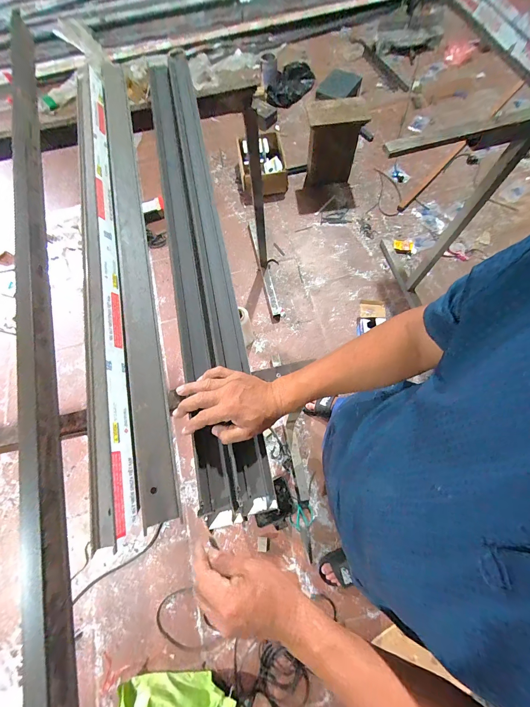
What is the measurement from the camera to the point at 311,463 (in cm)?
124.0

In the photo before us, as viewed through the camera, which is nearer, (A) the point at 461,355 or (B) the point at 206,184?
(A) the point at 461,355

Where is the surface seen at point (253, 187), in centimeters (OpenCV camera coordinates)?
(-4.5, -64.3, 111.6)

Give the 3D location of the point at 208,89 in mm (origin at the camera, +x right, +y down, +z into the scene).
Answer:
(-417, -1945, 2126)

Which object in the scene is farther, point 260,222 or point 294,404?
point 260,222

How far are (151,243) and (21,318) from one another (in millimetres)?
1249

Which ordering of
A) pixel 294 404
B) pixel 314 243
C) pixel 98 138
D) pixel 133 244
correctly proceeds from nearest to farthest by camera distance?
pixel 294 404
pixel 133 244
pixel 98 138
pixel 314 243

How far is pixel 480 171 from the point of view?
5.854ft

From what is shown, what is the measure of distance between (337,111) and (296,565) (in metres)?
2.049

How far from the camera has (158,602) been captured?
3.700 feet

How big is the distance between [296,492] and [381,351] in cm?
99.5

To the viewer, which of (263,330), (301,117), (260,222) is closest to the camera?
(260,222)

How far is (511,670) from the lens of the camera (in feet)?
0.619

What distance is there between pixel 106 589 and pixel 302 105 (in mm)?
2776

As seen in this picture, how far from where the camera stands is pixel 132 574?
3.807ft

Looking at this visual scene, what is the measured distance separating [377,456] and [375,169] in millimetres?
2018

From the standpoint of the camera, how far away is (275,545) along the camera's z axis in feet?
3.781

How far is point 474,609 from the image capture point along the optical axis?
21.3 centimetres

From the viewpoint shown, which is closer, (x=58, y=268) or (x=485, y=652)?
(x=485, y=652)

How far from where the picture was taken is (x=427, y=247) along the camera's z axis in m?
1.611

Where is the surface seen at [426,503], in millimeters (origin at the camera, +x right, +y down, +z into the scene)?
(141, 131, 250)

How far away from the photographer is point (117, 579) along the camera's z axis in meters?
1.159

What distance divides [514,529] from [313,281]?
1.468m
